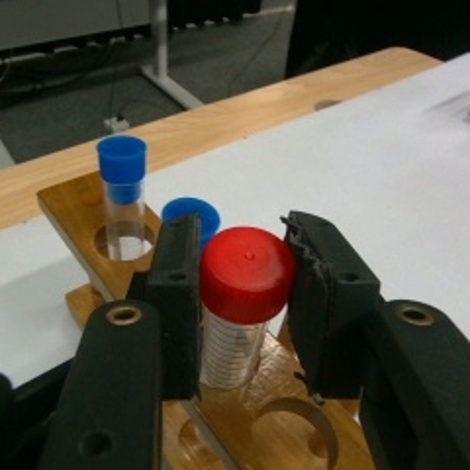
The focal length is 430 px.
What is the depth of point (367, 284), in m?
0.073
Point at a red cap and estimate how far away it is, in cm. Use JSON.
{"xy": [245, 259], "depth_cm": 9.0}
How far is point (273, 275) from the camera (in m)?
0.089
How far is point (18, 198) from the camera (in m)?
0.337
